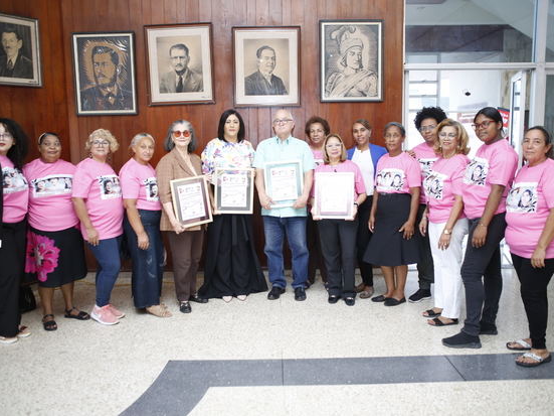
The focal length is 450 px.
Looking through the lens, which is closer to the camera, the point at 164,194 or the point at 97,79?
the point at 164,194

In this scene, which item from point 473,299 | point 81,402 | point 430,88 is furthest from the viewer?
point 430,88

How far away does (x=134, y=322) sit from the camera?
3435 mm

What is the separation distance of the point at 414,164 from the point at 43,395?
286 cm

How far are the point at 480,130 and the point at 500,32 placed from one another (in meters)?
2.61

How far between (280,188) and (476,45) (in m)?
2.75

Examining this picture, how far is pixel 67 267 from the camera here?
3380 mm

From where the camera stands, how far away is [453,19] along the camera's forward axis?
4.72 m

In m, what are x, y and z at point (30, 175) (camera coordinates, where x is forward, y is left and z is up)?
(3.27, 1.77, 0.23)

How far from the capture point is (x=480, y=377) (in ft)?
8.18

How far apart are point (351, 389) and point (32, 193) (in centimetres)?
254

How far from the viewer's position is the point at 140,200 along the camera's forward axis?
3433mm

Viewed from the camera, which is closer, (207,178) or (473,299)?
(473,299)

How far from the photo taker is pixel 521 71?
15.9 feet

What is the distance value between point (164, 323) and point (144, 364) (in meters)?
0.67

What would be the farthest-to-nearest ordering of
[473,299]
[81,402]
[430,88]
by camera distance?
[430,88]
[473,299]
[81,402]

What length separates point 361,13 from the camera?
4489mm

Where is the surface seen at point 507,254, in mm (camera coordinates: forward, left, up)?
(5416, -2756, -553)

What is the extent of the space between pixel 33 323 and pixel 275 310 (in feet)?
6.10

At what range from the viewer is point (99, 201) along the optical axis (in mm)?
3295

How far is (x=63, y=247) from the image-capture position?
3347mm

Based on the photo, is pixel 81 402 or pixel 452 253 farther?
pixel 452 253

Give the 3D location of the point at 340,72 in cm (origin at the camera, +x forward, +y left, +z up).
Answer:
(453, -63, 136)
